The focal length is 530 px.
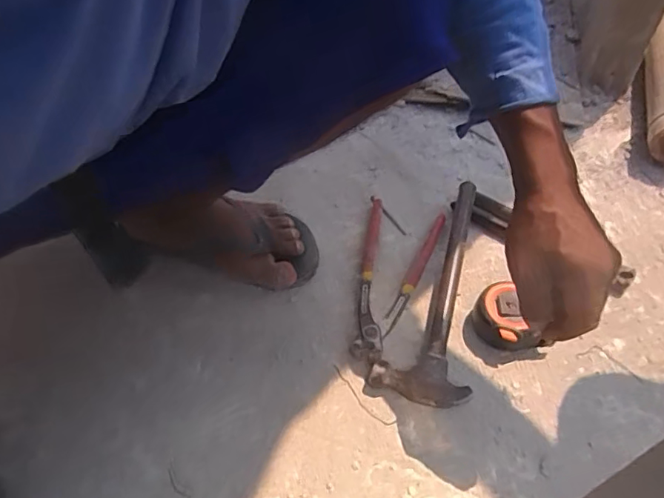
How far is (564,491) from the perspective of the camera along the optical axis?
0.468 m

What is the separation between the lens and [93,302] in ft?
1.890

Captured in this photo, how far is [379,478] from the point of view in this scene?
1.562ft

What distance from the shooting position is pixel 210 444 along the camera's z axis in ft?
1.618

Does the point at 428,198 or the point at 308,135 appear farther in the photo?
the point at 428,198

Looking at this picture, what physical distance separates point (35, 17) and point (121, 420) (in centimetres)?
41.3

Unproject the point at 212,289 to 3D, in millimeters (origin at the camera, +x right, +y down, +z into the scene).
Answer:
(-132, 44, 589)

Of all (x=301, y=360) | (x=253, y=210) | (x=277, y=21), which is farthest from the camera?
(x=253, y=210)

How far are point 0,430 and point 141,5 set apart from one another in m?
0.454

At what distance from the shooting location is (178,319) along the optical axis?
56.8 centimetres

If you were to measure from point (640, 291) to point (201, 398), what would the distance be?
1.601 feet

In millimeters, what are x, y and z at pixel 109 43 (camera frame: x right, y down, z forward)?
(-91, -84, 220)

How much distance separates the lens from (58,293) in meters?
0.581

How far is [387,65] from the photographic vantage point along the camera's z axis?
385 millimetres

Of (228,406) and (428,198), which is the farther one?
(428,198)

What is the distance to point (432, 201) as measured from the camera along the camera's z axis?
67.3cm

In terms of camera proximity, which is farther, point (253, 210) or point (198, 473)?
point (253, 210)

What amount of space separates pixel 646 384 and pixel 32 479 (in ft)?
1.921

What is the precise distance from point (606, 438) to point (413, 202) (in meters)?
0.333

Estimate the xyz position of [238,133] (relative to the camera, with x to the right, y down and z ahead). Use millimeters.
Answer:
(-74, -92, 425)

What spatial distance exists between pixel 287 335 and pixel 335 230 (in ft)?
0.523

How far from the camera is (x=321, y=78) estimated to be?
0.408m

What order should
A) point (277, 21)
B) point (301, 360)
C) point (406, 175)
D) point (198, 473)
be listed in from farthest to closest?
point (406, 175)
point (301, 360)
point (198, 473)
point (277, 21)
